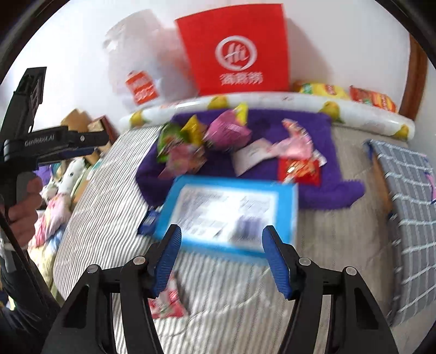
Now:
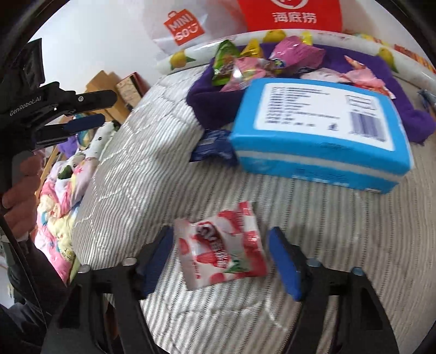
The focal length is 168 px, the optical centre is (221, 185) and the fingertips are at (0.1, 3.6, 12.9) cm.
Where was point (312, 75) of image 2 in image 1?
[239, 153]
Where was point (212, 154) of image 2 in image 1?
[149, 235]
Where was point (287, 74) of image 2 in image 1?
[218, 152]
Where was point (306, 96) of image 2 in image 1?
[207, 202]
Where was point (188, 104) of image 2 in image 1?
[137, 182]
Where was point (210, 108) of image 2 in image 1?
[151, 192]
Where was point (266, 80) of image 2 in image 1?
[185, 180]
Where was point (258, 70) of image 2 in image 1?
[187, 160]
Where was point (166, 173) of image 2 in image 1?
[121, 241]
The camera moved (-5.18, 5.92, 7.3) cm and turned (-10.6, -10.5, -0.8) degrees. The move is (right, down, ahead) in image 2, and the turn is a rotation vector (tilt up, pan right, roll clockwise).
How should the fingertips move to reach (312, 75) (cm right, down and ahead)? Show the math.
Match in image 1: (239, 153)
Lens distortion: too large to triangulate
Estimated depth ≈ 17.9 cm
Right of the camera ≈ 13.2 cm
Down from the camera ≈ -16.1 cm
Offset = (right, down, depth) - fingertips = (13.2, -16.1, 17.9) - (0.1, 3.6, 12.9) = (13.1, -19.7, 5.0) cm
Between the fingers? no
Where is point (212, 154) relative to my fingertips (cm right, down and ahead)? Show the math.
Match in image 1: (149, 235)
Lens distortion: too large to triangulate
Estimated depth ≈ 17.7 cm
Right of the camera = (x - centre x) * depth / focal length = (212 - 221) * 17.7 / 168 = -0.9 cm
Down from the camera = (y - centre y) * depth / focal length = (154 - 185) * 17.7 / 168 = -3.3 cm
Offset = (right, down, depth) - fingertips = (-0.9, -3.3, 17.7) - (0.1, 3.6, 12.9) = (-1.0, -6.9, 4.8) cm
Between the fingers? no
